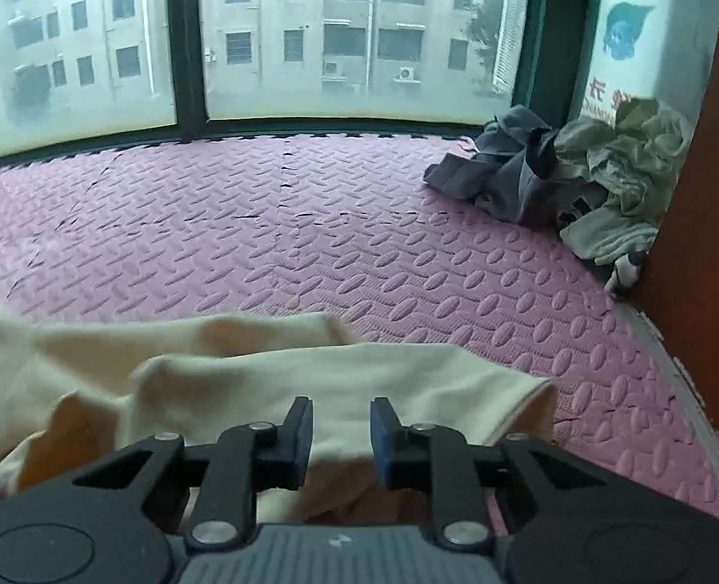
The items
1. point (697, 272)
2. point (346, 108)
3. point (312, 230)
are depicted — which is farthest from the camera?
point (346, 108)

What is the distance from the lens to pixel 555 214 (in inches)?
18.22

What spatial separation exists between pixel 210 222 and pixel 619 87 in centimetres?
90.5

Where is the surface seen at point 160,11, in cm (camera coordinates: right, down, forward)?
(-33.3, -48.3, 55.8)

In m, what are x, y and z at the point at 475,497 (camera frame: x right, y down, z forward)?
(0.020, 0.035, 0.065)

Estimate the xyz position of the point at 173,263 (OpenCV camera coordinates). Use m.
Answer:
(-0.182, -0.028, 0.391)

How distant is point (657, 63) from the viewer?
0.632m

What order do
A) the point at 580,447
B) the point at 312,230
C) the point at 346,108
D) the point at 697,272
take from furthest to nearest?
1. the point at 346,108
2. the point at 312,230
3. the point at 697,272
4. the point at 580,447

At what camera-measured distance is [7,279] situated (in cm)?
35.6

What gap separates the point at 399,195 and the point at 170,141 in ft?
1.452

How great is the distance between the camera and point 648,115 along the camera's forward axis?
0.439 meters

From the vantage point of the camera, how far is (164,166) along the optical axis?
0.579 m

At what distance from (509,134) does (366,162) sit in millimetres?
209

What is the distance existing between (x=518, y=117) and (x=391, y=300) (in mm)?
319

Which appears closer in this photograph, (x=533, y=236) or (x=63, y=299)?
(x=63, y=299)

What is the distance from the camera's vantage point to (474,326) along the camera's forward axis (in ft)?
1.121

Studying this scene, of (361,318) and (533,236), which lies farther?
(533,236)

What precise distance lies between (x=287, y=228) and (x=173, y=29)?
1.454ft

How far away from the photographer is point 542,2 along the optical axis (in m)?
0.576

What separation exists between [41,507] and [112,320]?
1.040 feet

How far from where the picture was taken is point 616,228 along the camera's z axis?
1.316ft

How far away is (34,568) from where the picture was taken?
0.119 ft

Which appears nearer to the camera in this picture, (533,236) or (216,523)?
(216,523)
